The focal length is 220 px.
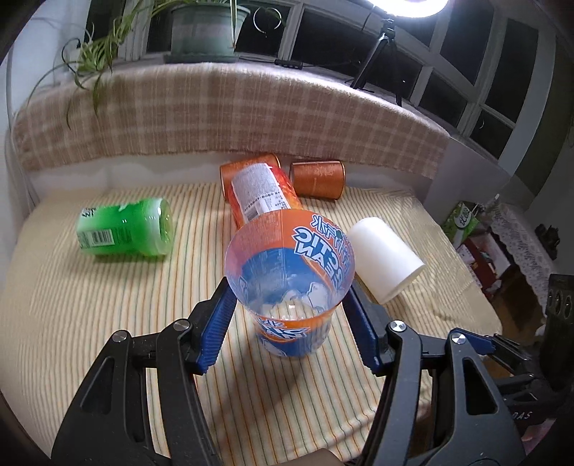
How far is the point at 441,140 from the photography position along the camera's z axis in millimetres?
397

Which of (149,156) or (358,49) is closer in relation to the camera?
(149,156)

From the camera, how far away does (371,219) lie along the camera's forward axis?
0.871ft

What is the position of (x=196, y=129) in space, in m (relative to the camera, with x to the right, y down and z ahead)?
(-0.132, -0.143, 0.279)

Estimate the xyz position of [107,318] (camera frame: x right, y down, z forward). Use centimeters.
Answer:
(-18.9, 9.6, 16.0)

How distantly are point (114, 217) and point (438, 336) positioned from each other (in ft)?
1.43

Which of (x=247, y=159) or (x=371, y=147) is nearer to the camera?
(x=247, y=159)

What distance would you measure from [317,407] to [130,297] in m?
0.22

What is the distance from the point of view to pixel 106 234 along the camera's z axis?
18.0cm

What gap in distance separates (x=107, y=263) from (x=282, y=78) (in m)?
0.34

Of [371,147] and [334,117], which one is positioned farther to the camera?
[371,147]

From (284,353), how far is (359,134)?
0.36 meters

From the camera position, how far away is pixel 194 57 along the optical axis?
251 mm

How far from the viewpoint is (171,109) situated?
0.24 metres

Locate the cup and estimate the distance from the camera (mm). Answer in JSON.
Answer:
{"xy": [291, 283], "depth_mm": 148}

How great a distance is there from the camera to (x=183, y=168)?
319 millimetres

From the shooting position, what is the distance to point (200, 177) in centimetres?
33.9

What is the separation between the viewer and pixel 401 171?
0.45 meters
